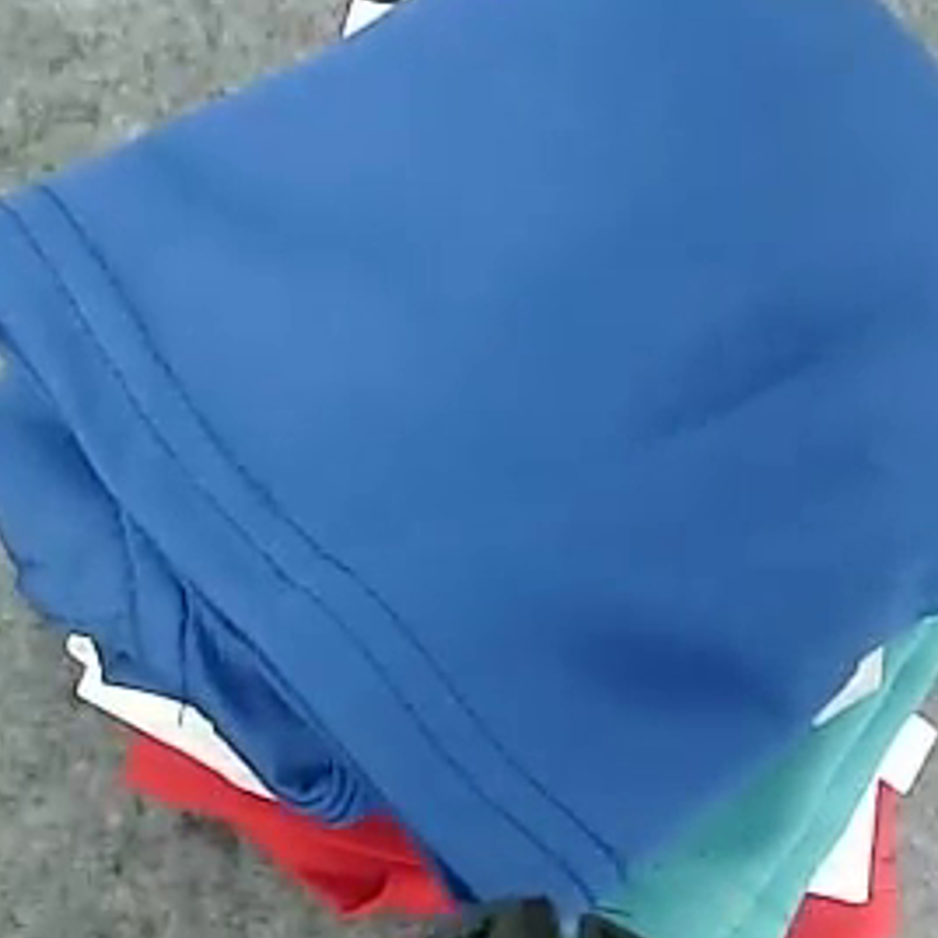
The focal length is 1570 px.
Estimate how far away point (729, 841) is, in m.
0.255
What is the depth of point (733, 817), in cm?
25.5
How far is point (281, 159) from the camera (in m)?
0.251
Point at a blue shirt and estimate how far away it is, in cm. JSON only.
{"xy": [600, 446], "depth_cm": 24.6}
